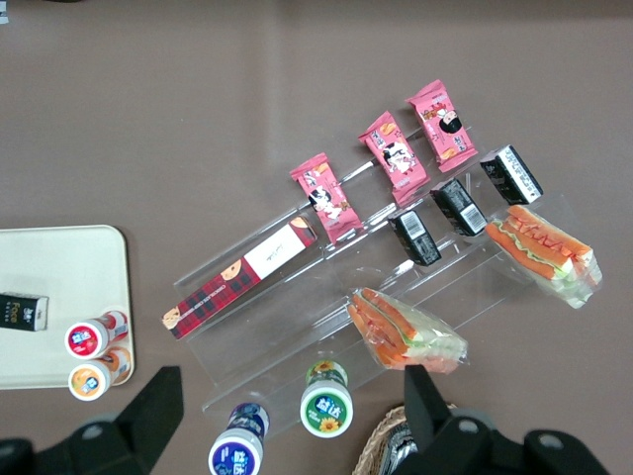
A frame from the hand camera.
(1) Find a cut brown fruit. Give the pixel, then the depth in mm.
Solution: I can't answer that: there isn't a cut brown fruit in the photo.
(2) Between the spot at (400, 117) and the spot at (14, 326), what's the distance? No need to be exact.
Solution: Approx. 700 millimetres
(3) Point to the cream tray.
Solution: (49, 268)
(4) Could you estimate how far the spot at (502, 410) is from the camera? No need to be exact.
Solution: Approx. 622 millimetres
